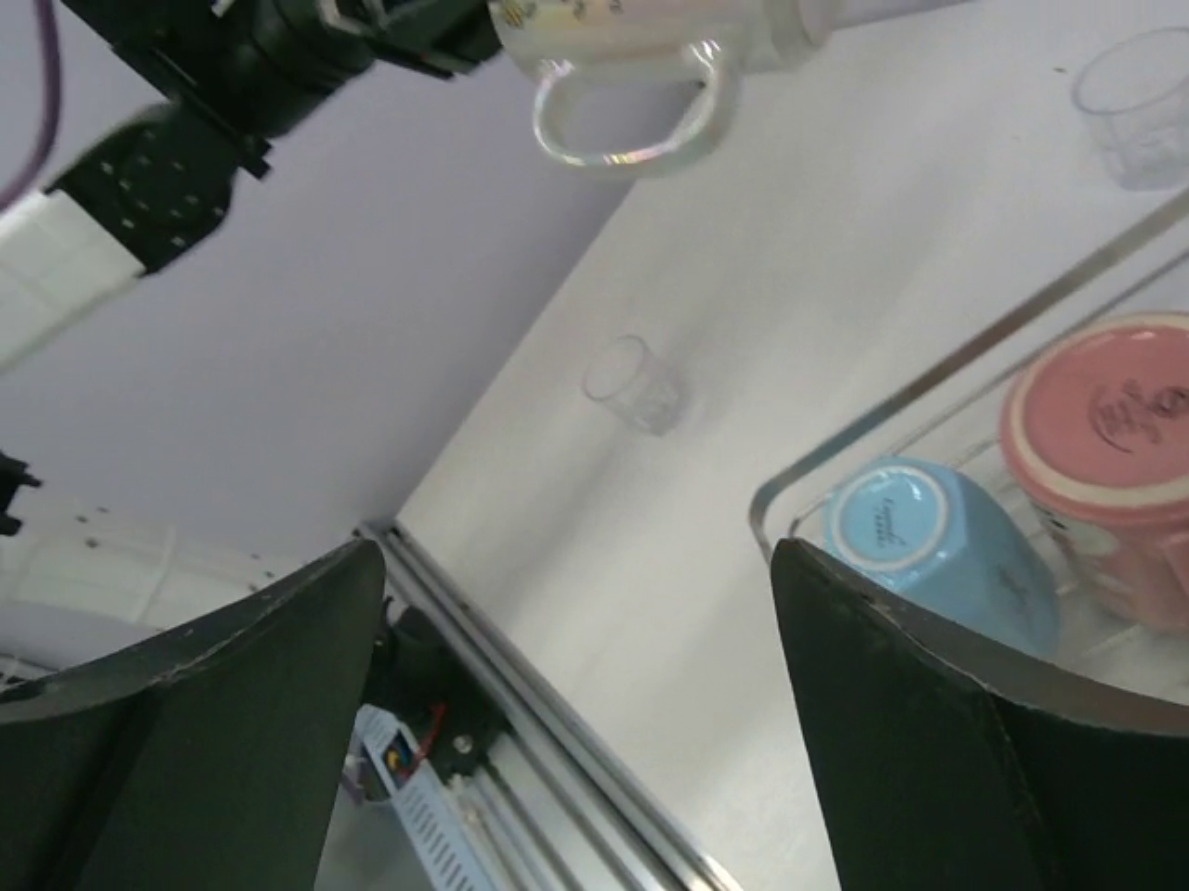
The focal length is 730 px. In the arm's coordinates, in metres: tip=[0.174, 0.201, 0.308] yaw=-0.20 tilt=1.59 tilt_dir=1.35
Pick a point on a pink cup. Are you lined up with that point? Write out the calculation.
Pink cup: at (1106, 437)
Spot straight below the gripper: (984, 842)
Gap right in the picture ~ 0.110 m
Gap up in the picture ~ 0.083 m
Picture right, in the arm's axes = (cos(yaw), sin(yaw)) = (cos(-0.20), sin(-0.20)) = (0.980, -0.199)
Picture up, in the arm's axes = (-sin(yaw), cos(yaw)) = (0.199, 0.980)
Move = gap right * picture right + gap up * picture up = 0.110 * (0.980, -0.199) + 0.083 * (0.199, 0.980) = (0.124, 0.059) m
Goal = tip + move = (0.174, 0.201) + (0.124, 0.059) = (0.298, 0.260) m
Distance to move = sqrt(0.124**2 + 0.059**2) = 0.137 m
Lined up (within 0.02 m)? 0.137 >= 0.02, so no
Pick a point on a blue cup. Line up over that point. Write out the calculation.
Blue cup: at (920, 539)
Spot straight below the gripper: (984, 842)
Gap right in the picture ~ 0.039 m, ignoring height (the point only appears left of the landing spot because of the viewpoint)
Gap up in the picture ~ 0.077 m
Picture right, in the arm's axes = (cos(yaw), sin(yaw)) = (cos(-0.20), sin(-0.20)) = (0.980, -0.199)
Picture up, in the arm's axes = (-sin(yaw), cos(yaw)) = (0.199, 0.980)
Move = gap right * picture right + gap up * picture up = 0.039 * (0.980, -0.199) + 0.077 * (0.199, 0.980) = (0.054, 0.068) m
Goal = tip + move = (0.174, 0.201) + (0.054, 0.068) = (0.228, 0.269) m
Distance to move = sqrt(0.054**2 + 0.068**2) = 0.087 m
Lined up before the move (within 0.02 m)? 0.087 >= 0.02, so no
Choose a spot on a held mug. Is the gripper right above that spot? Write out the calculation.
Held mug: at (632, 45)
Spot straight below the gripper: (984, 842)
Gap right in the picture ~ 0.029 m, ignoring height (the point only appears left of the landing spot because of the viewpoint)
Gap up in the picture ~ 0.219 m
Picture right, in the arm's axes = (cos(yaw), sin(yaw)) = (cos(-0.20), sin(-0.20)) = (0.980, -0.199)
Picture up, in the arm's axes = (-sin(yaw), cos(yaw)) = (0.199, 0.980)
Move = gap right * picture right + gap up * picture up = 0.029 * (0.980, -0.199) + 0.219 * (0.199, 0.980) = (0.072, 0.209) m
Goal = tip + move = (0.174, 0.201) + (0.072, 0.209) = (0.246, 0.410) m
Distance to move = sqrt(0.072**2 + 0.209**2) = 0.221 m
Lined up (within 0.02 m)? 0.221 >= 0.02, so no
